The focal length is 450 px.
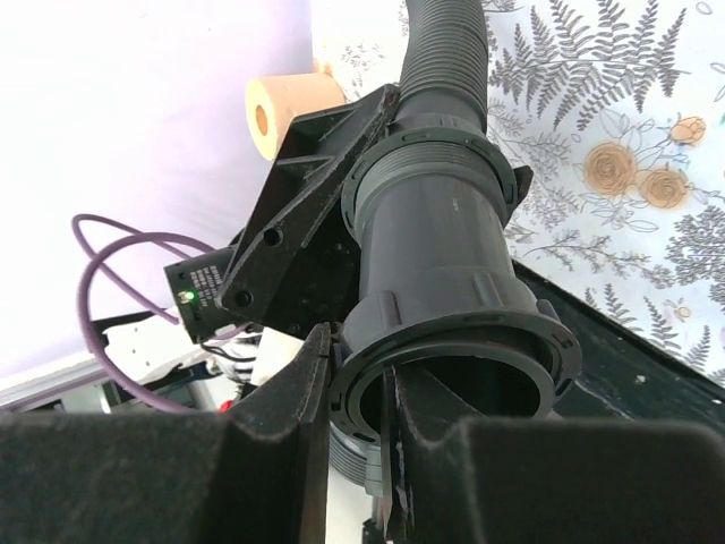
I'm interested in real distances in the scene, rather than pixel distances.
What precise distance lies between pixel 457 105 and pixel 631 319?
27.0 cm

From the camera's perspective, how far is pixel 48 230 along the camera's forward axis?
0.611 metres

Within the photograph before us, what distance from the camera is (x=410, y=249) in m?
0.130

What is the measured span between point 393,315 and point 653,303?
1.019 ft

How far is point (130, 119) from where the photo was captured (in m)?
0.601

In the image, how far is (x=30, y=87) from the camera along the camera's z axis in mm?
526

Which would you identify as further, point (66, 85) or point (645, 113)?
point (66, 85)

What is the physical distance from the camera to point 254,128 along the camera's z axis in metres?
0.623

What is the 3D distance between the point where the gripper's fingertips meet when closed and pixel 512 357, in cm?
5.4

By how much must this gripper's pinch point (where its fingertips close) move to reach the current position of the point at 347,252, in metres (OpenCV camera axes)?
(-0.007, -0.032, 0.090)

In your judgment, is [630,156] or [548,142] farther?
[548,142]

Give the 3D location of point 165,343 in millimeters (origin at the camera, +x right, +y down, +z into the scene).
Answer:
(-191, 65, 431)

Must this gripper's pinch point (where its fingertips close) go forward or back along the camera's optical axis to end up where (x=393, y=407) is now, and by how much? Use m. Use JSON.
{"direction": "back", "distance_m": 0.064}

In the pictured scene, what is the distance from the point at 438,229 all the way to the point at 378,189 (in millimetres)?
34

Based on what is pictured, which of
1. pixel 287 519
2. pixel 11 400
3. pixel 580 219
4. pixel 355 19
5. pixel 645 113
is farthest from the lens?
pixel 11 400

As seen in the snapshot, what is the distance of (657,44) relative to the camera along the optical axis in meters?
0.282

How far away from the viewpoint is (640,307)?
34.5cm

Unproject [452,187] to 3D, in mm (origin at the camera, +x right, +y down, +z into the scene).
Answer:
(30, -30, 149)

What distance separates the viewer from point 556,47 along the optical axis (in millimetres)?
337

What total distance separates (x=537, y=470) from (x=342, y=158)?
157 millimetres

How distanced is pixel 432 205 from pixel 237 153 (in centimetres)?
63.3

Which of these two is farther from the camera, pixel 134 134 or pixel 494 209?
pixel 134 134

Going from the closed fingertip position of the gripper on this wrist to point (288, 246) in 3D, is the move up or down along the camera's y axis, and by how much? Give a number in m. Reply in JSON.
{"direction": "up", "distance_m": 0.033}

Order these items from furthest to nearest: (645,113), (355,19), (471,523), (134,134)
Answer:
(134,134) > (355,19) > (645,113) > (471,523)

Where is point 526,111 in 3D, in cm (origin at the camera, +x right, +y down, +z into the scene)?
(13.9, -14.1, 37.7)

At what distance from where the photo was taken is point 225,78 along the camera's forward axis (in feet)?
2.105
